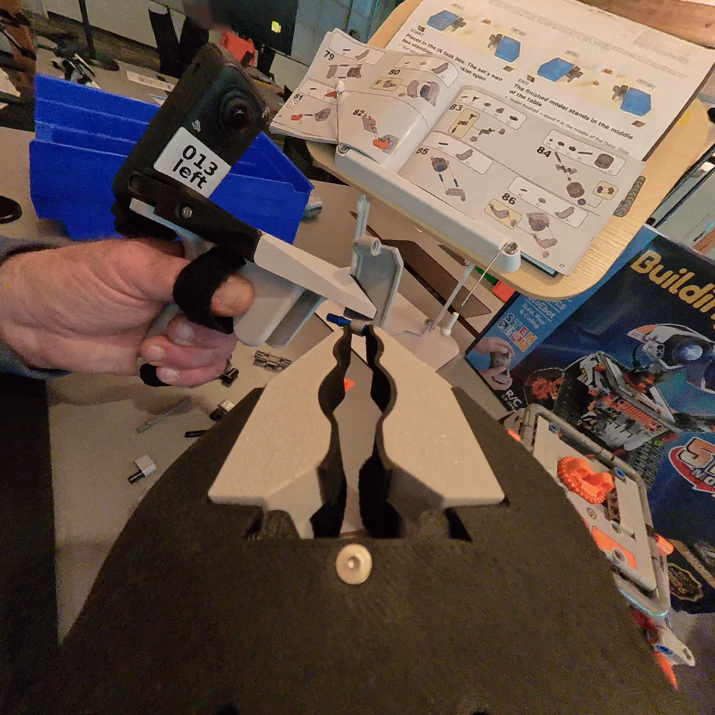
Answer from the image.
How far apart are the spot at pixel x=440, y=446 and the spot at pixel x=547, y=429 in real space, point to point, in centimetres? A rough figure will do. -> about 17 cm
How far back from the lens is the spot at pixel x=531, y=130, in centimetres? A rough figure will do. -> about 28 cm
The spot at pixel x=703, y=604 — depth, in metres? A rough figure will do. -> about 0.26 m
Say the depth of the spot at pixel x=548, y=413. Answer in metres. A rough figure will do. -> about 0.22 m
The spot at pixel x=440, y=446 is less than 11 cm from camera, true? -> yes
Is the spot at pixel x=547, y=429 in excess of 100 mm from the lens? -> yes
